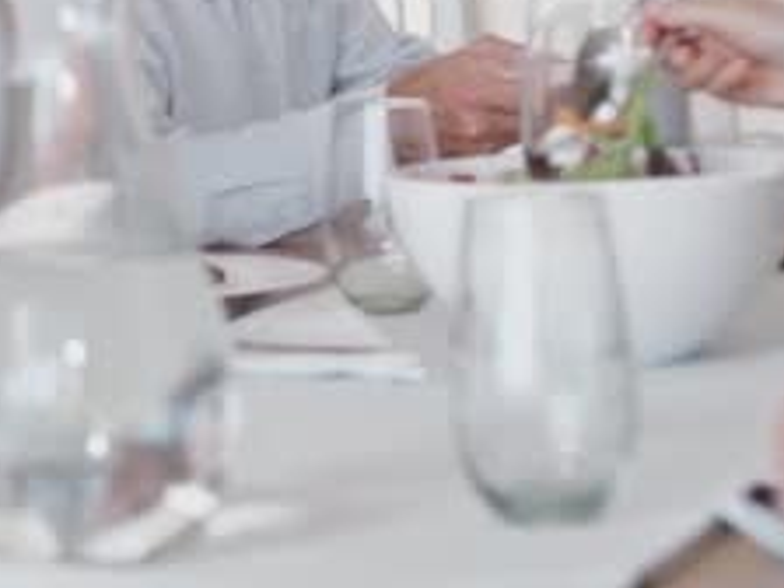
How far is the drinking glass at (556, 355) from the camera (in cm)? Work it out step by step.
Edge pixels: (545, 185), (543, 524)
Real size ≈ 13.8 cm
Size in the image = √((545 − 543)² + (524 − 185)²) = 339 px
Focal length ≈ 2490 px
Depth = focal length × real size ÷ size in the image = 2490 × 13.8 ÷ 339 = 101.4 cm
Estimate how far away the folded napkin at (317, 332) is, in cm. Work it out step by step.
Edge pixels: (232, 360), (426, 368)
Real size ≈ 11.4 cm
Size in the image = √((426 − 232)² + (368 − 360)²) = 194 px
Depth = focal length × real size ÷ size in the image = 2490 × 11.4 ÷ 194 = 146.3 cm
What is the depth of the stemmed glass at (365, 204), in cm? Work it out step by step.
Edge pixels: (386, 94), (374, 314)
Real size ≈ 14.7 cm
Size in the image = √((386 − 374)² + (314 − 94)²) = 220 px
Depth = focal length × real size ÷ size in the image = 2490 × 14.7 ÷ 220 = 166.4 cm
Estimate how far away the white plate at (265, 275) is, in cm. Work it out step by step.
Edge pixels: (208, 270), (328, 271)
Real size ≈ 8.5 cm
Size in the image = √((328 − 208)² + (271 − 270)²) = 120 px
Depth = focal length × real size ÷ size in the image = 2490 × 8.5 ÷ 120 = 176.4 cm
